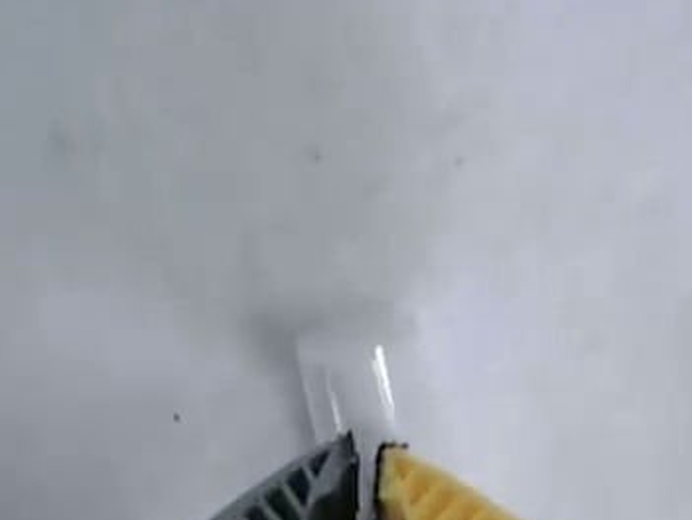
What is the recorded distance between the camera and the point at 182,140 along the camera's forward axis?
0.423 feet

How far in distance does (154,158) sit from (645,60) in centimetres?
7.0

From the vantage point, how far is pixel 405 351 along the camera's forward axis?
0.13m

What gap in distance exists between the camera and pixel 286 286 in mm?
133

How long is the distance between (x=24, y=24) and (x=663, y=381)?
0.10 metres

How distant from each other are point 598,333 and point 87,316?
76 mm

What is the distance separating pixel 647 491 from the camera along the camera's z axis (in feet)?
0.45

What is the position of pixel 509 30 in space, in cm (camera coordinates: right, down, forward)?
(2.2, -3.1, 12.3)

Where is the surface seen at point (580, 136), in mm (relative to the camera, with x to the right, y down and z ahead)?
(33, -17, 125)

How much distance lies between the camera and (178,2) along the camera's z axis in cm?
12.5

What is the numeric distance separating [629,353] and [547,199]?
27 mm

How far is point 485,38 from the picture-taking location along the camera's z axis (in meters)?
0.12

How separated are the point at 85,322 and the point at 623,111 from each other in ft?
0.28

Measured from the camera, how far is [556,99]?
0.12 m

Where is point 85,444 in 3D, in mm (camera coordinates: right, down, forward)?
(-40, 29, 140)

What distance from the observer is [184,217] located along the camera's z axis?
0.13 metres

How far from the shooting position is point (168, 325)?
0.14 metres
